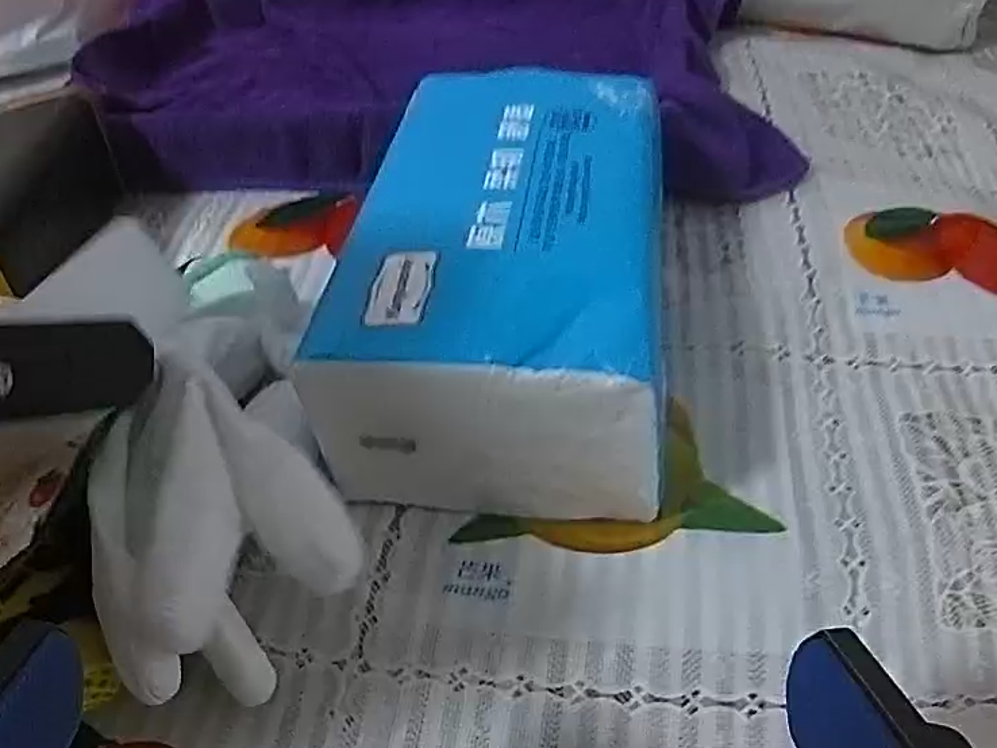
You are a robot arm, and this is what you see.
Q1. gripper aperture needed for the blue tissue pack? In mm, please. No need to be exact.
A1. 84 mm

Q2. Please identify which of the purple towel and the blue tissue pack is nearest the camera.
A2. the blue tissue pack

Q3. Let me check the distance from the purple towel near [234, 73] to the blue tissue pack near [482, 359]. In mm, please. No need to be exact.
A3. 340 mm

